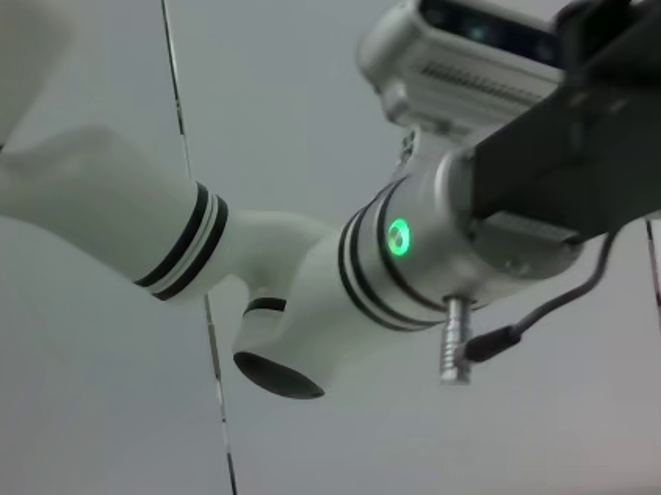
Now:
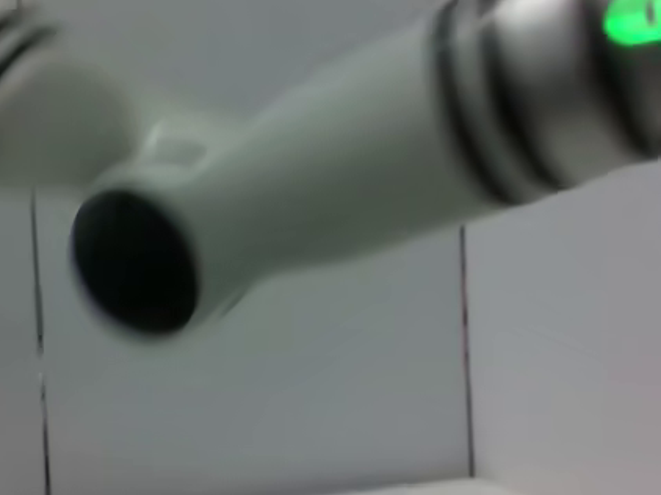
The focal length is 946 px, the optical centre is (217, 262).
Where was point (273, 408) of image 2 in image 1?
[459, 432]
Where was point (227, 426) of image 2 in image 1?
[413, 454]
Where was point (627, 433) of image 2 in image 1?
out of view
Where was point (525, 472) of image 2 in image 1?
out of view
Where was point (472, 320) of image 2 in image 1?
out of view
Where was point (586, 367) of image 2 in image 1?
out of view
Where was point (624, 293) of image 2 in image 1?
out of view
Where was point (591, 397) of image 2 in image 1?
out of view
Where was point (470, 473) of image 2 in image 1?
out of view
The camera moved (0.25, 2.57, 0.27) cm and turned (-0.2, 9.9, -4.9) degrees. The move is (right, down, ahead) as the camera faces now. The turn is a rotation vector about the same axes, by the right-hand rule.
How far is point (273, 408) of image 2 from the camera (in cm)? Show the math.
Same point in image 1: (459, 432)
Lens distortion: small
Corrected for the turn = (459, 432) rotated by (0.2, -9.9, 4.9) degrees = (276, 437)
Parallax in y = 437 - 408 = 29 px
Pixels from centre = 437 - 262 = 175 px
Depth = (focal length · move down - pixels from centre · move ahead) / parallax = (946 · 2.57 - 175 · 0.27) / 29 = (2431.22 - 47.25) / 29 = 2383.97 / 29 = 82.2 cm
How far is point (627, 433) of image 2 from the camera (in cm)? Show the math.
Same point in image 1: out of view, so can't triangulate
Depth ≈ 71.9 cm
